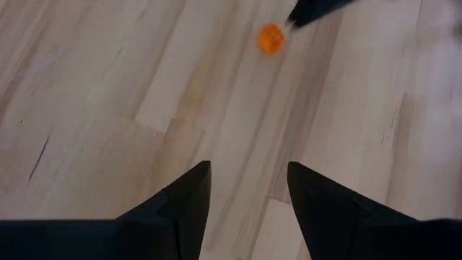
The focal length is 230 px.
Q1. In the eye-in-hand camera, how far vertically is the orange pumpkin from the gripper's approach line, in mm? Leave out the unit. Positive means down.
A1. -64

Q2. I'm aiming for the orange pumpkin: left or right from here?
A2. right

Q3. In this picture, how far from the camera is the orange pumpkin, in mm? Leave out the unit.
A3. 199

